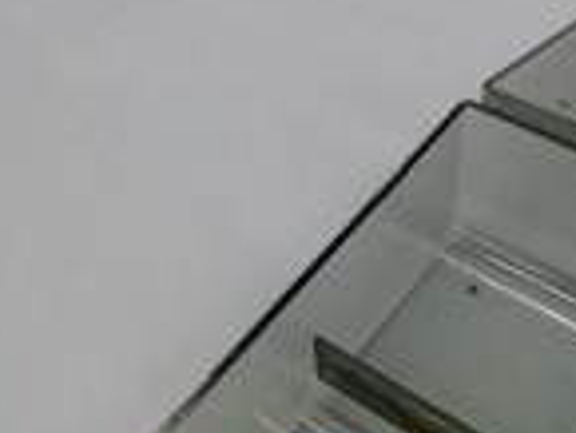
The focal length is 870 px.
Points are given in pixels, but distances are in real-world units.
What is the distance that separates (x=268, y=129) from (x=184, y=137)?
25 mm

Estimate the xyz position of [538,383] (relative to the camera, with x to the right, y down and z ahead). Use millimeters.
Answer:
(57, 38, 194)

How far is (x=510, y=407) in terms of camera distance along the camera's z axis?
0.627 ft

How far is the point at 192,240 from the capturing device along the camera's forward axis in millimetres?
235

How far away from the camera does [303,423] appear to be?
7.60 inches

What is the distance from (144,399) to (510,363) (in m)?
0.086

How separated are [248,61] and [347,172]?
0.197 ft

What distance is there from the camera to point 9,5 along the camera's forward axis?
316mm

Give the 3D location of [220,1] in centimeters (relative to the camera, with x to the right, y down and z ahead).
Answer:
(-2.3, -7.4, 30.5)

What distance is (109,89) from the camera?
0.280 metres

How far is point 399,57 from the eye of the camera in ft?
0.907

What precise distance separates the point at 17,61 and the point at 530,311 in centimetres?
18.8

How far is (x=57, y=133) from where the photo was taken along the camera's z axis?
0.883 feet

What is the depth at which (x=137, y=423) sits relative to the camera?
0.200 m

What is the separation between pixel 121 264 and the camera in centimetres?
23.2

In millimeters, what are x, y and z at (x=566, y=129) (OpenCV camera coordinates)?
(60, -19, 186)

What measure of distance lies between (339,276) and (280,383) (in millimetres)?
25

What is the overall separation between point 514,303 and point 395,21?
11.8 centimetres
